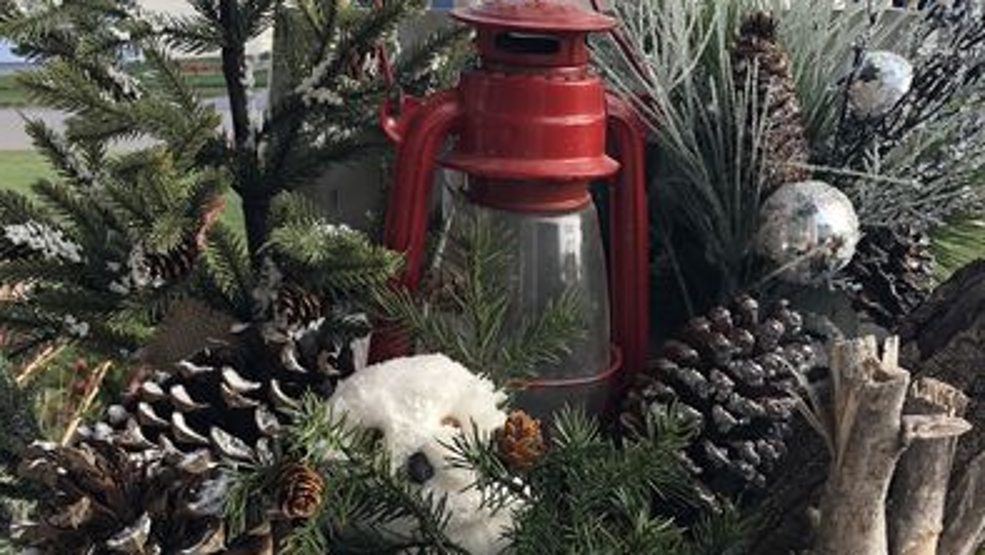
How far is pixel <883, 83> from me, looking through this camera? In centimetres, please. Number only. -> 109.0
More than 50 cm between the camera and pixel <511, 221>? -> yes
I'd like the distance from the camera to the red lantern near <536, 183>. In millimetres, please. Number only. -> 1029
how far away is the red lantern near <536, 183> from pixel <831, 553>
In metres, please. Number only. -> 0.240
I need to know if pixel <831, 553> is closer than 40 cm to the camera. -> no
